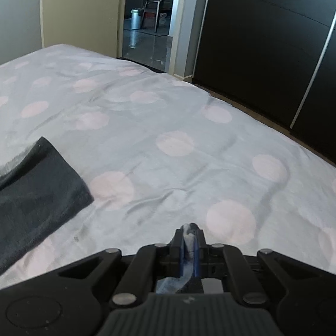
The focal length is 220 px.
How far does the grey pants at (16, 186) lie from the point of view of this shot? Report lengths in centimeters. 30.0 cm.
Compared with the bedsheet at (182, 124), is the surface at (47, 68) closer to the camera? No.
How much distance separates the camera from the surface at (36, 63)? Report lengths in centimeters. 71.4 cm.
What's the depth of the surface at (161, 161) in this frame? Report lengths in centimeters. 37.4 cm.
